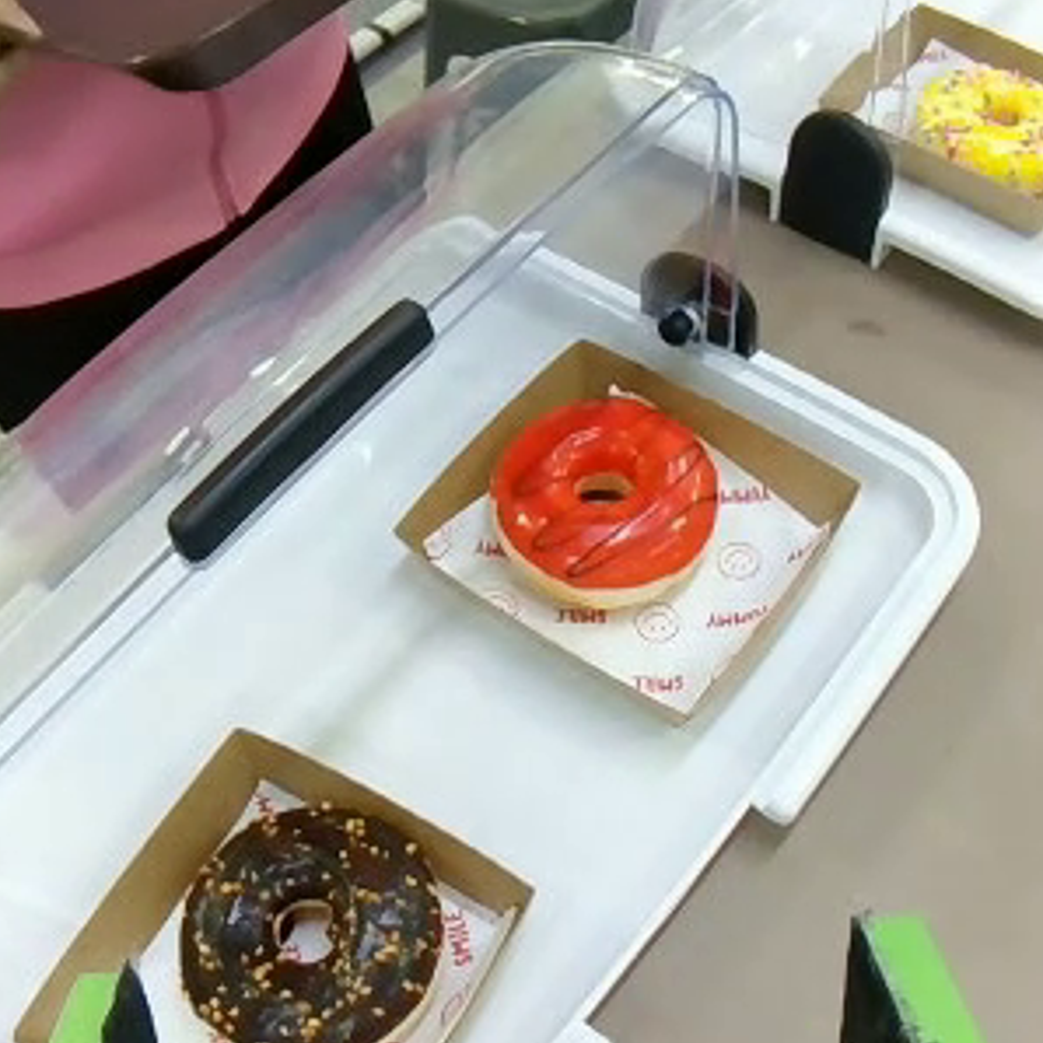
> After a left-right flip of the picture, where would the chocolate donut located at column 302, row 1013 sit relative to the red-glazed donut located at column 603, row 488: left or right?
right
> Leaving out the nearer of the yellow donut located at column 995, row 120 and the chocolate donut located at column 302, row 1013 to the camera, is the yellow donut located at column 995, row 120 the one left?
yes
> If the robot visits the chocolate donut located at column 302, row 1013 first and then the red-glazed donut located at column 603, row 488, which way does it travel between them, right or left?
right
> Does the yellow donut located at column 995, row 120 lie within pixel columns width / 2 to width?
yes
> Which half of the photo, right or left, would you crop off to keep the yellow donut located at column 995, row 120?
left
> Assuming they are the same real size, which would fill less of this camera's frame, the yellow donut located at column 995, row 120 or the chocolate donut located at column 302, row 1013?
the yellow donut
